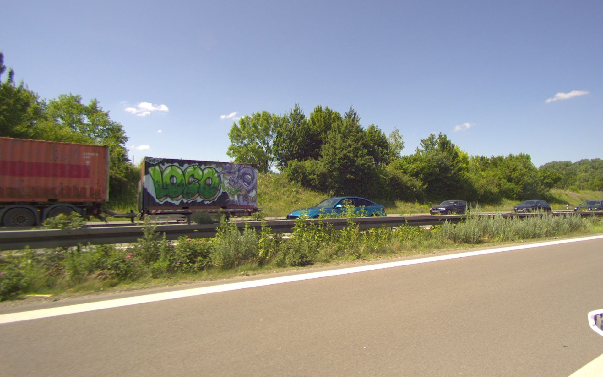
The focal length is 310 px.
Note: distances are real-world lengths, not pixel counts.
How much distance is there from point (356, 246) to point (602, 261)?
5.47 meters

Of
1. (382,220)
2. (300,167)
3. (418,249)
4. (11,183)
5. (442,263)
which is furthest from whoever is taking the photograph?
(300,167)

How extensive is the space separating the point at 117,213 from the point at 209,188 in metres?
4.61

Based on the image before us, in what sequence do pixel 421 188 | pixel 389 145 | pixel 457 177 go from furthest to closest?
pixel 389 145, pixel 457 177, pixel 421 188

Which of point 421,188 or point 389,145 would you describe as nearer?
point 421,188

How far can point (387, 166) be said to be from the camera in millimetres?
40543

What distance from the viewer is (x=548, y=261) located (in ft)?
22.5

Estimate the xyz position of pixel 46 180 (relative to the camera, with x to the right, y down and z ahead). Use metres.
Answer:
(-11.25, -0.45, 13.49)

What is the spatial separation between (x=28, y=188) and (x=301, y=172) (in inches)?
1025

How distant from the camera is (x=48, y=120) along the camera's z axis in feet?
91.0

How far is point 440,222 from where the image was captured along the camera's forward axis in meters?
11.2

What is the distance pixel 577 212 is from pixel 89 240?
21041 millimetres

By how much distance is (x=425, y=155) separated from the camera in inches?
1720

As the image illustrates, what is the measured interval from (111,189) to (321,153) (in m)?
32.0

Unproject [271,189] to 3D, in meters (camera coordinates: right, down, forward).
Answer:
(-1.98, -0.05, 19.08)

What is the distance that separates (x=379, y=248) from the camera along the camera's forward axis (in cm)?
792

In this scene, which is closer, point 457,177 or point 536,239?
point 536,239

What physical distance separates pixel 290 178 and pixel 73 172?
80.0 feet

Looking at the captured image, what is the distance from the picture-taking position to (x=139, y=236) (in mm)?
5879

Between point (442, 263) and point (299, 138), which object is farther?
point (299, 138)

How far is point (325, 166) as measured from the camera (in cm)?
3648

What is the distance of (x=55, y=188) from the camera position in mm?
13668

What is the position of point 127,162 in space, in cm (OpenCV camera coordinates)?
(-859, -133, 1509)
